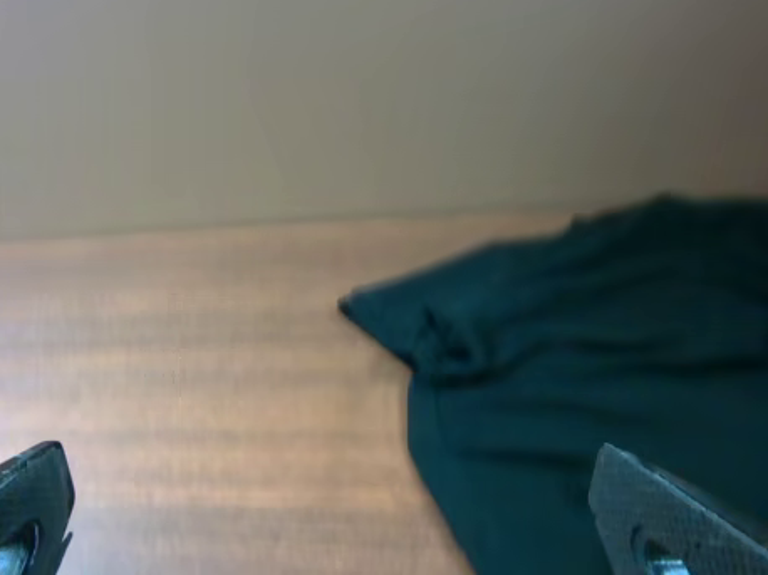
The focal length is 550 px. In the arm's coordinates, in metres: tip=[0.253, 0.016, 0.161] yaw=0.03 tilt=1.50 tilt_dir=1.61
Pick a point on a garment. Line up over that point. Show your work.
Garment: pixel (663, 332)
Spot straight below the gripper: below the image
Offset right in the image ~ 0.212 m
Offset up in the image ~ 0.251 m
Image right, in the arm's axes = (cos(yaw), sin(yaw)) = (cos(0.03), sin(0.03)) = (1.000, 0.030)
Image up, in the arm's axes = (-sin(yaw), cos(yaw)) = (-0.030, 1.000)
Move = offset right * image right + offset up * image up = 0.212 * (1.000, 0.030) + 0.251 * (-0.030, 1.000) = (0.204, 0.257) m
Target = tip + move = (0.253, 0.016) + (0.204, 0.257) = (0.457, 0.273) m
Length of the move = sqrt(0.204**2 + 0.257**2) = 0.328 m
Lined up before moving (within 0.02 m)? 0.328 >= 0.02, so no
